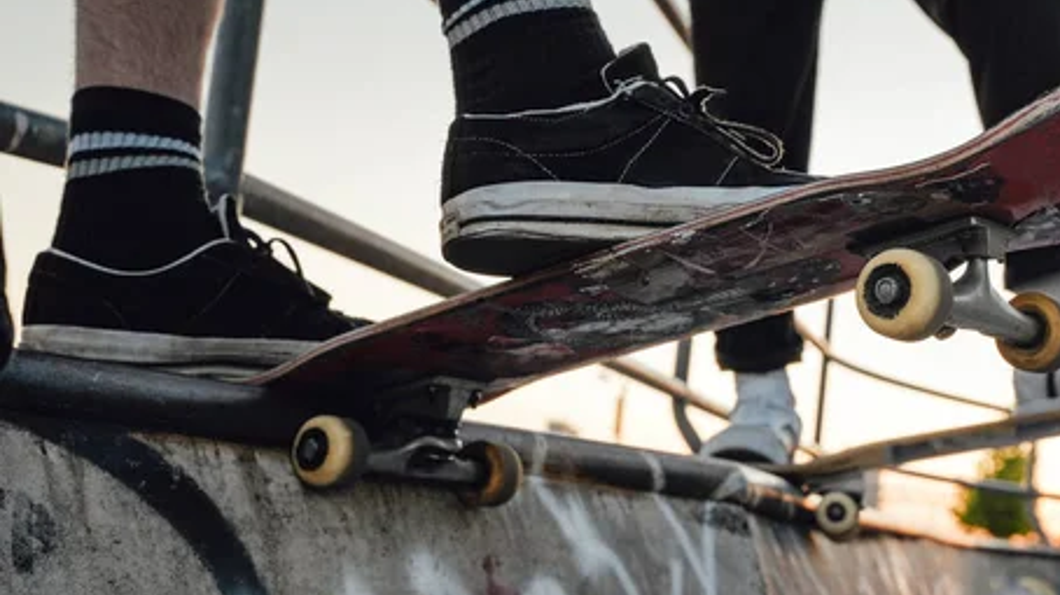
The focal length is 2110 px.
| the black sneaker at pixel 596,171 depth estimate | 1.55 m |
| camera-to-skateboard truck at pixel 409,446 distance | 1.65 m |
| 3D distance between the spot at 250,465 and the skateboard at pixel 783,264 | 0.42 m |
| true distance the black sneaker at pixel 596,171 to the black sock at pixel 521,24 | 0.12 m |
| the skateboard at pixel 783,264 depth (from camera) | 1.57 m |
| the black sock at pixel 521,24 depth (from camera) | 1.56 m |
